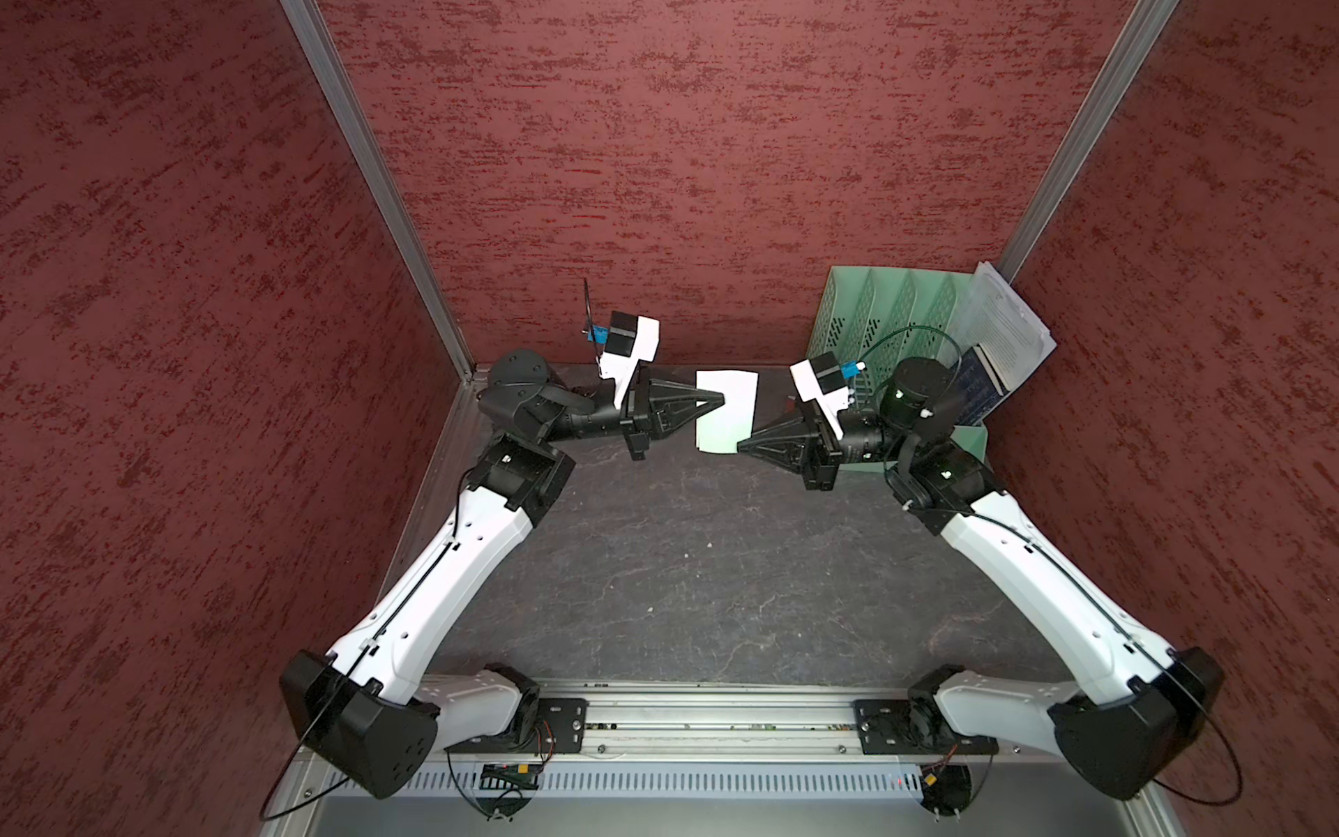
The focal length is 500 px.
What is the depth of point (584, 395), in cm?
52.4
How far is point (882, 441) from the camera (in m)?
0.551
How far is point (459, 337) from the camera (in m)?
1.190
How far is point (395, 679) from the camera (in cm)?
39.3
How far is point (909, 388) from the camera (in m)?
0.494
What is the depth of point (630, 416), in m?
0.487
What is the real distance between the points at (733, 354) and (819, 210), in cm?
39.6
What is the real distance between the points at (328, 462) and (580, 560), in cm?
43.5
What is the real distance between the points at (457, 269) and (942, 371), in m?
0.954
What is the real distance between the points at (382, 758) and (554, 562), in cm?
53.1
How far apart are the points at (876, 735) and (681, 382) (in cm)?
62.0
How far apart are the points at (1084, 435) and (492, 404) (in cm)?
94.6
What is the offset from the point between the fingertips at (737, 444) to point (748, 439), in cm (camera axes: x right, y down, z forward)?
1.2, -0.7, -0.8
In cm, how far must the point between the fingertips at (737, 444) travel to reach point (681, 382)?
10.5
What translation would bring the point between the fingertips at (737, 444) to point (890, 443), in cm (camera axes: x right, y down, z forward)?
16.5, -0.2, -2.1
